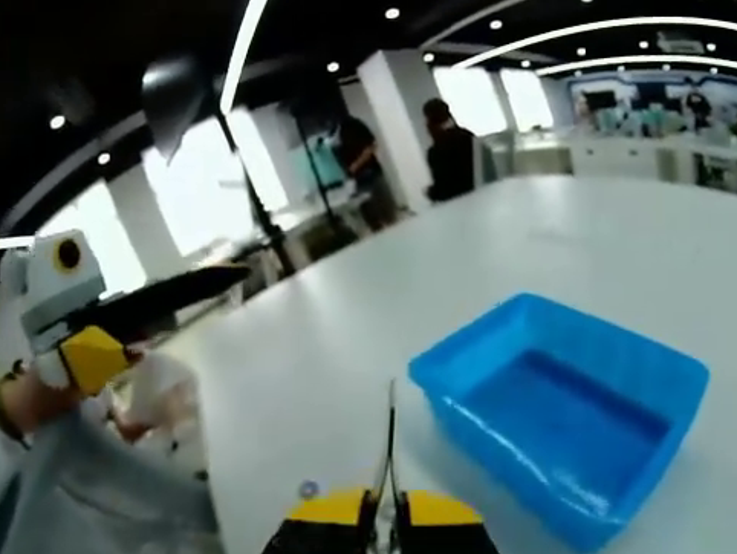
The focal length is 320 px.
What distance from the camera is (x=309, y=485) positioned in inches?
7.91

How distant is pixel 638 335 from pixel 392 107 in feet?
12.970

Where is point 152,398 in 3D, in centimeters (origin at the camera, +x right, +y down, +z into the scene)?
(-65.1, 32.9, 75.5)

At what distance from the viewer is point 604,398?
0.562 feet

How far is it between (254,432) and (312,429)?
7.0 cm

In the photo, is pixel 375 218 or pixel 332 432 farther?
pixel 375 218

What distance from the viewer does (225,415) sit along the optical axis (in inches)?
12.81

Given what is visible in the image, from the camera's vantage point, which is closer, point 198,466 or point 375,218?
point 198,466

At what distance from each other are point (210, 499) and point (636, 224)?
713mm

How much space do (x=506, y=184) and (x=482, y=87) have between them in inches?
183.06

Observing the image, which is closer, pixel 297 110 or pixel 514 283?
pixel 514 283

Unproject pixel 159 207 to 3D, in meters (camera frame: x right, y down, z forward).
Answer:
(-2.460, -0.925, 3.222)

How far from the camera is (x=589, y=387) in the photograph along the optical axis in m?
0.186

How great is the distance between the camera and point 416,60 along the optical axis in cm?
330.7

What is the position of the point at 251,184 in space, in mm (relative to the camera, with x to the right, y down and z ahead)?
(-345, -284, 896)

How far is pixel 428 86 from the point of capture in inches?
135.74

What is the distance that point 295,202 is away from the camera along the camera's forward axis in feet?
13.209

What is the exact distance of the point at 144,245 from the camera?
10.443ft

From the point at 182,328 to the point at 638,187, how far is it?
424.6cm

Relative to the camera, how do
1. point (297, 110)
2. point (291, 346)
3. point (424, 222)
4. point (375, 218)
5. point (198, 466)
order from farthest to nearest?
point (375, 218) > point (297, 110) > point (424, 222) > point (198, 466) > point (291, 346)

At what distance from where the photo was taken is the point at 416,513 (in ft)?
0.242

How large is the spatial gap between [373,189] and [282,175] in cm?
190.3

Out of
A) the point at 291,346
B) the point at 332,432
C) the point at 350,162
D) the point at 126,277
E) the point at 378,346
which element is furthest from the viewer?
the point at 126,277
